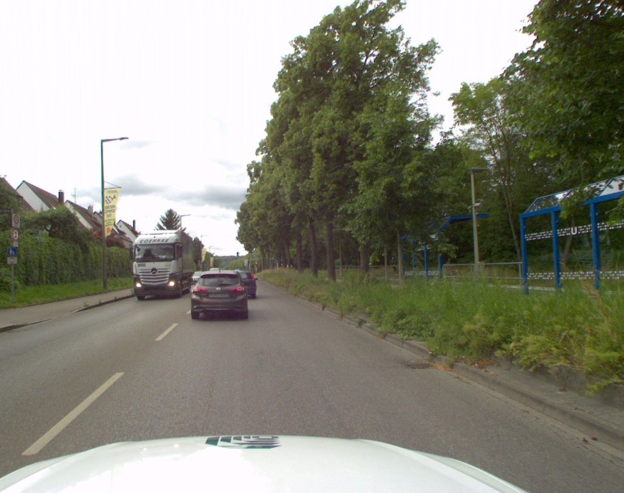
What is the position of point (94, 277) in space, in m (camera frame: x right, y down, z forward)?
(-17.42, 2.39, 33.02)

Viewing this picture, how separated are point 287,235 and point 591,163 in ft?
113

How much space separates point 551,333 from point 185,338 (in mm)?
6838

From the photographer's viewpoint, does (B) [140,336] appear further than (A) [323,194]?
No

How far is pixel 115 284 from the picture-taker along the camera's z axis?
1344 inches

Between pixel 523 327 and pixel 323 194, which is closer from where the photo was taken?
pixel 523 327

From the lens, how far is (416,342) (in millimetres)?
8680

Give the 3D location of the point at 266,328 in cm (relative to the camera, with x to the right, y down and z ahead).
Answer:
(-125, 211, 1151)

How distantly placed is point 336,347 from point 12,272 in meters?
19.4

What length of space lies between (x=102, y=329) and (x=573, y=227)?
39.3 feet

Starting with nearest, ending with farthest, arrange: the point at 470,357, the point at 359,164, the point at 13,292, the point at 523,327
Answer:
the point at 523,327
the point at 470,357
the point at 359,164
the point at 13,292

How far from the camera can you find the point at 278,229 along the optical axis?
40.8 metres

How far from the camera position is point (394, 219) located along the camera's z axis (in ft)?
49.0

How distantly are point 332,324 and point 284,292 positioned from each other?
52.4 feet

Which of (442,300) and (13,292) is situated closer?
(442,300)

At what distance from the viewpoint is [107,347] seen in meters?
8.49

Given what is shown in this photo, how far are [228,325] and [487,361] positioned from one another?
6.96 m

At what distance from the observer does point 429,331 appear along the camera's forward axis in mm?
8822

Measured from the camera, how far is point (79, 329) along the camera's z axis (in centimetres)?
1135

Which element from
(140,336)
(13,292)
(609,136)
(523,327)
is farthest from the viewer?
(13,292)

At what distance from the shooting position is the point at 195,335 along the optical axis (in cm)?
1013

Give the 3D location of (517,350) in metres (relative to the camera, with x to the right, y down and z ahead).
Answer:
(2.55, 1.33, 6.22)

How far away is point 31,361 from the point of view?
23.4 feet
